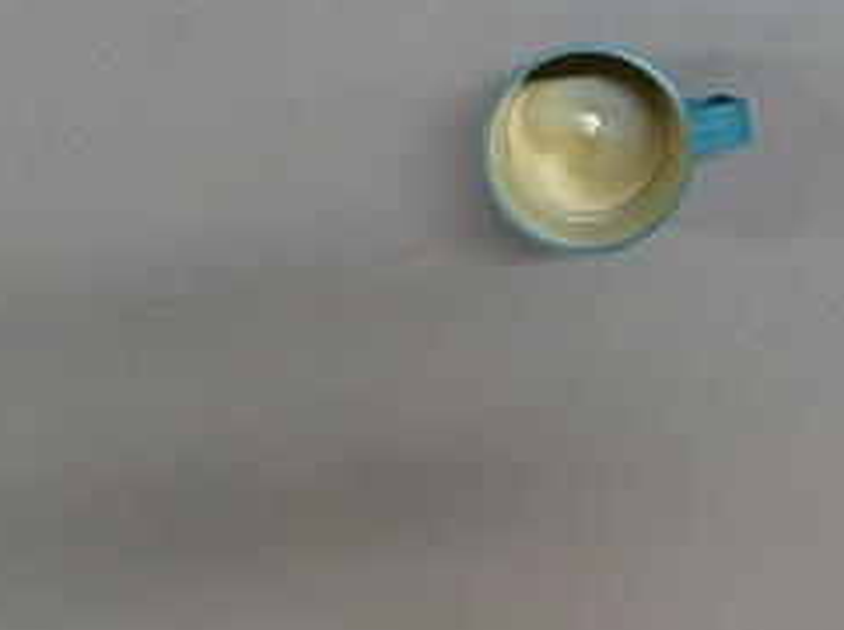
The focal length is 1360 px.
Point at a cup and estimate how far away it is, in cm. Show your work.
Pixel: (590, 145)
Opposite edges: (491, 109), (684, 191)
Apparent size = √((684 - 491)² + (191 - 109)²) = 210 px
Physical size ≈ 9.4 cm
Depth = focal length · physical size / apparent size = 1360 · 9.4 / 210 = 60.9 cm
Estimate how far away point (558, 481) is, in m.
0.652
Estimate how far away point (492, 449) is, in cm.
64.9
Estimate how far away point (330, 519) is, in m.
0.659
